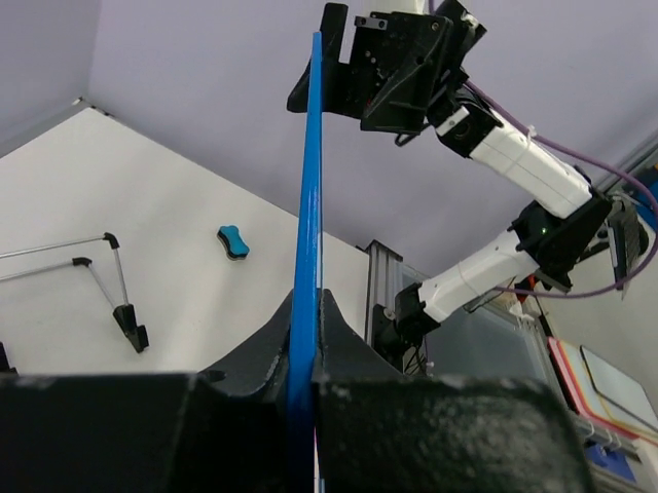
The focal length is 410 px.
Out of point (583, 129) and point (341, 112), which one is the farther away?
=> point (583, 129)
depth from camera for point (517, 312)
No need to be exact.
=> Close to 120 cm.
How much more distant than point (61, 353) is point (254, 139)? No need to be exact.
=> I'd say 40 cm.
Next, the distance between point (187, 68) and point (210, 254). No need to be exact.
=> roughly 40 cm
At what distance from the camera does point (210, 254) appear? No need to be exact.
=> It's about 74 cm away.
